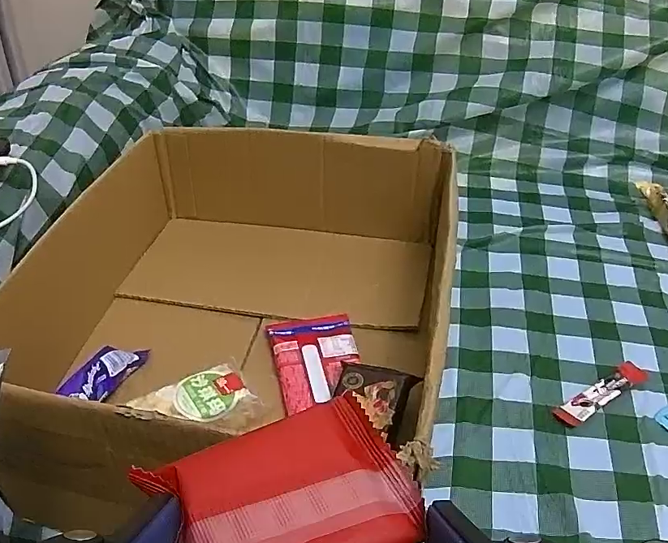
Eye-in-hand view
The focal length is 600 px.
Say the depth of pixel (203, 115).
The camera is 29.6 in from pixel (203, 115).
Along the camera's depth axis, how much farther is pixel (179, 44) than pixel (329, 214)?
Roughly 7.3 in.
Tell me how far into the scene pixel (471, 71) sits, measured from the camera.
It's about 28.2 in away.
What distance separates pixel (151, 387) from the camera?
It's roughly 16.5 in from the lens.
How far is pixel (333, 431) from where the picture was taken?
6.0 in from the camera.
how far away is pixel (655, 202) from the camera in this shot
The camera is 25.0 in from pixel (655, 202).
